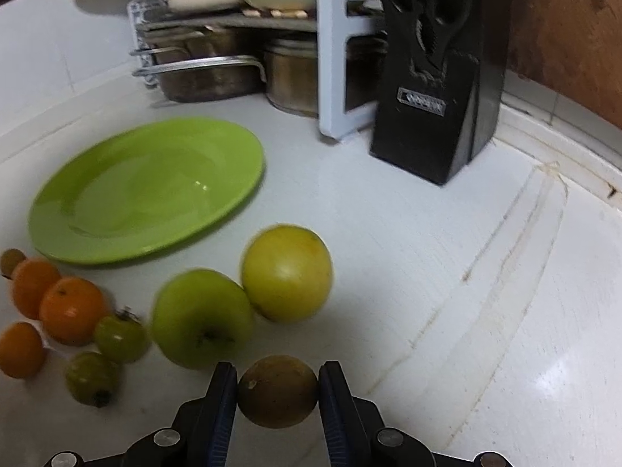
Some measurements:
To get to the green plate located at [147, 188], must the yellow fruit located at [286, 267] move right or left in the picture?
Left
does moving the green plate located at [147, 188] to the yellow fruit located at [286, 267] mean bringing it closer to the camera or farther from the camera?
Closer
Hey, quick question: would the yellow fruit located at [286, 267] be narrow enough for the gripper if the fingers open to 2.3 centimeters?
No
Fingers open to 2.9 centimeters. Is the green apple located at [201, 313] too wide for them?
Yes
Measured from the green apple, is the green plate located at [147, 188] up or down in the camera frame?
Up
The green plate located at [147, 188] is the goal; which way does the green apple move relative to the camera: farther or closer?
Farther
